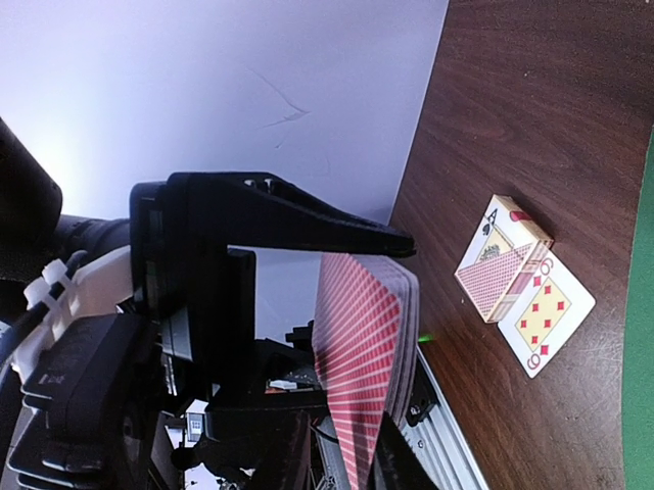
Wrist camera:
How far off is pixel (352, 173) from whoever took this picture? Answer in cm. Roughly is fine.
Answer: Approximately 52 cm
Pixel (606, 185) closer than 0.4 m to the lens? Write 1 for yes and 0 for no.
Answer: 1
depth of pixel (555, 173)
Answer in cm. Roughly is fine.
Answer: Approximately 23 cm
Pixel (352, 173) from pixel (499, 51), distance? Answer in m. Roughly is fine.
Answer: Approximately 0.29 m
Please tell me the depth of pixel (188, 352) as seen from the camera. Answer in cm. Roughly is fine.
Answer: Approximately 12 cm
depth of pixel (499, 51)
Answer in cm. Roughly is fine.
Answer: Approximately 28 cm
